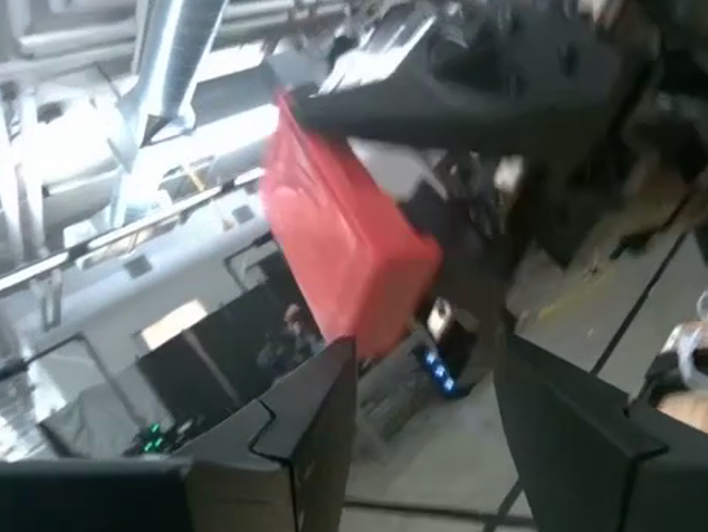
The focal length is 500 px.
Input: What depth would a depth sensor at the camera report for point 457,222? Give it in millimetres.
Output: That's 181 mm.
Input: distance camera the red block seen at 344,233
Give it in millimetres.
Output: It's 110 mm away.
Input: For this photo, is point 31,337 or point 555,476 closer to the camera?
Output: The closer one is point 555,476.
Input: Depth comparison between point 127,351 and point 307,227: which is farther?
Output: Point 127,351 is deeper.
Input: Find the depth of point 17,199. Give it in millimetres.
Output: The camera is 3584 mm from point 17,199.
